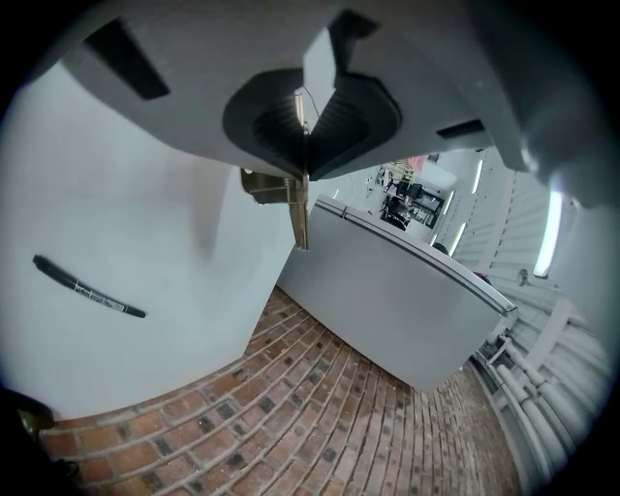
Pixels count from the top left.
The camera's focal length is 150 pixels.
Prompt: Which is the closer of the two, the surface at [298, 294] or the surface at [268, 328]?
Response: the surface at [268, 328]

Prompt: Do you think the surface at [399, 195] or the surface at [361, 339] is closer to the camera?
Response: the surface at [361, 339]

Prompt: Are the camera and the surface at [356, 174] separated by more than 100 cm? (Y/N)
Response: Y

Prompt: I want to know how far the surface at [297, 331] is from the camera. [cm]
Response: 64.3 cm

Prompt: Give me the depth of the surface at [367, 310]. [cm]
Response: 56.8 cm

